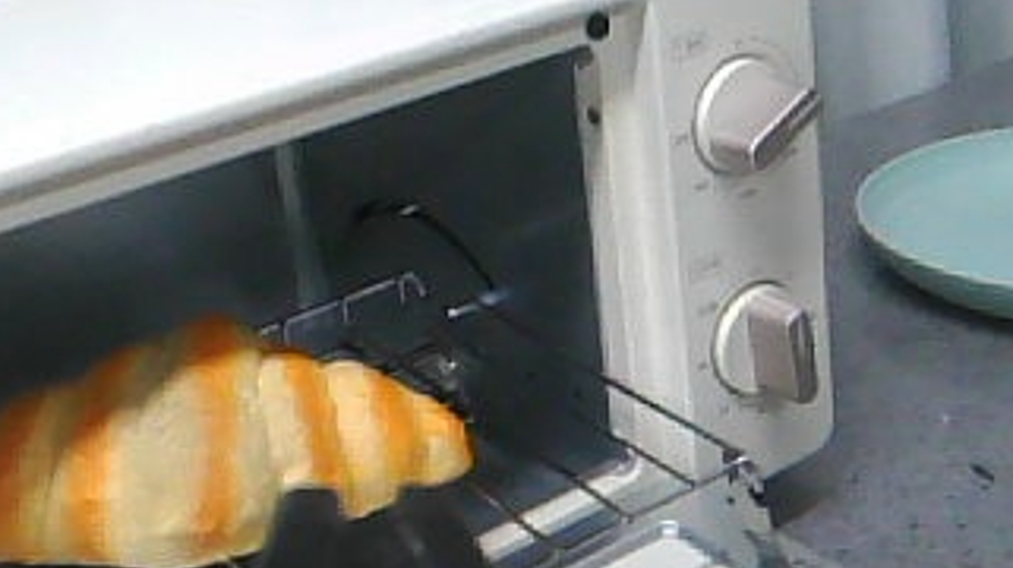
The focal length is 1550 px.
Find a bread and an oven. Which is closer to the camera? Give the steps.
Bread: at (156, 459), depth ~ 39.0 cm
Oven: at (484, 149), depth ~ 51.8 cm
Depths: 39.0 < 51.8
Closer to the camera: bread
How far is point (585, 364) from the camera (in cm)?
49.1
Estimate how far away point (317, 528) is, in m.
0.102
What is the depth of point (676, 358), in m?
0.461
